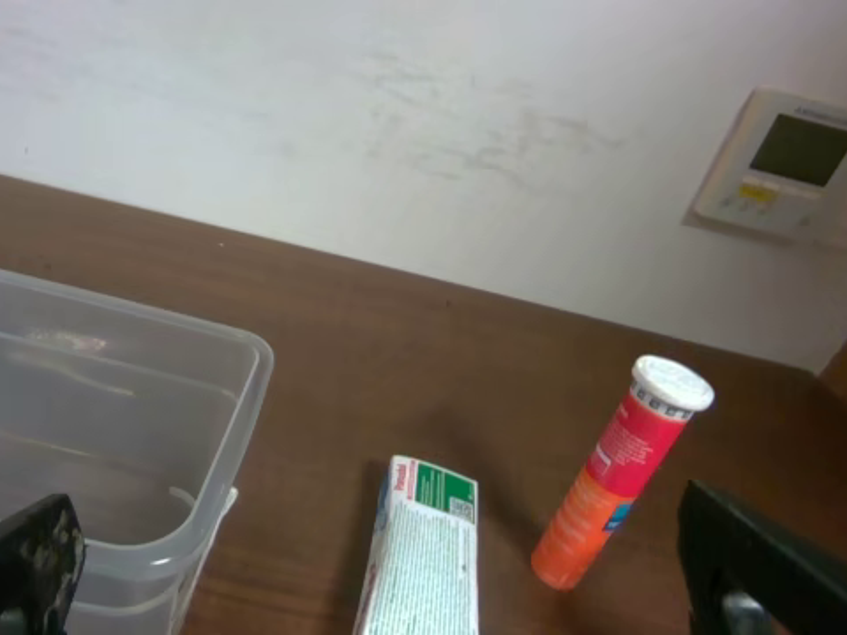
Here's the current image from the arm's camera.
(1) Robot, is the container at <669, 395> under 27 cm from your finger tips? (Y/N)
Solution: Y
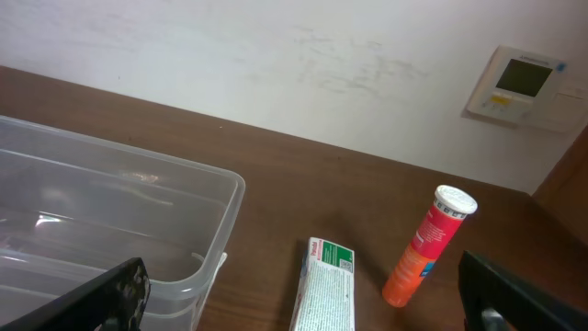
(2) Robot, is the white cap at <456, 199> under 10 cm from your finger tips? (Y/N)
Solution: N
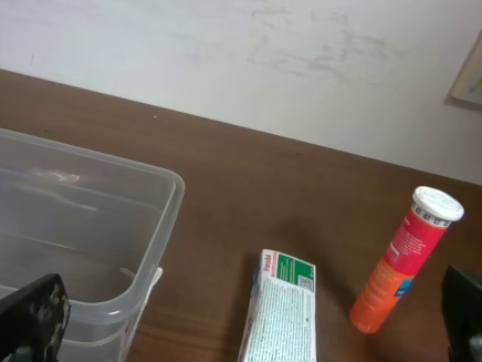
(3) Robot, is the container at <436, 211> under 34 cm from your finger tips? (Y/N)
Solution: Y
